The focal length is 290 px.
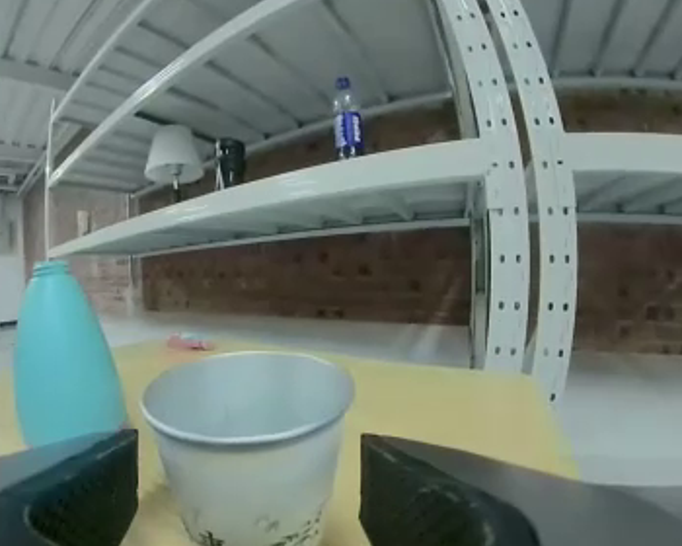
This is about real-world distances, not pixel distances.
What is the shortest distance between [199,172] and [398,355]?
899 mm

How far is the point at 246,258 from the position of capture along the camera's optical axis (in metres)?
1.35

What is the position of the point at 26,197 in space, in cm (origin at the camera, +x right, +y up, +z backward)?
(-527.4, 148.3, -314.7)

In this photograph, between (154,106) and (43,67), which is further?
(43,67)

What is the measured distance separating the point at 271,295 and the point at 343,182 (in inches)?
36.39

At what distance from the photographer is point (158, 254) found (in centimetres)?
162.4

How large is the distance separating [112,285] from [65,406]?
95.35 inches

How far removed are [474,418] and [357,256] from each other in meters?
0.93

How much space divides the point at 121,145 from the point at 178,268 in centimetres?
80.8

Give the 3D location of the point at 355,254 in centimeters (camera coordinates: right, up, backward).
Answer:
(5.7, 7.1, -115.8)

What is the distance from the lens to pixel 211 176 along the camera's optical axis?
142.6 cm

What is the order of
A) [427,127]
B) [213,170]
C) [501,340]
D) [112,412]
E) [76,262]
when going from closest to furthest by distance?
[112,412]
[501,340]
[427,127]
[213,170]
[76,262]

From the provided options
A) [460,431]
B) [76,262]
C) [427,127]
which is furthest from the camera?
[76,262]

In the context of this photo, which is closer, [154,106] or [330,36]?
[330,36]

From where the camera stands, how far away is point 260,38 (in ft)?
2.04

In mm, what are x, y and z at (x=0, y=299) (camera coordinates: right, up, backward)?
(-5671, -373, -2834)

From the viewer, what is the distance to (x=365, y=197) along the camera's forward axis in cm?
52.7

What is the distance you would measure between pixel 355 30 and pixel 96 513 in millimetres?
904

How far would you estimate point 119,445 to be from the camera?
0.06 metres

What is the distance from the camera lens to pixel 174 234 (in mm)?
845

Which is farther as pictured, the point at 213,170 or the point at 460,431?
the point at 213,170

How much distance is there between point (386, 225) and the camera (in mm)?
1058

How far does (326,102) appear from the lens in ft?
3.25
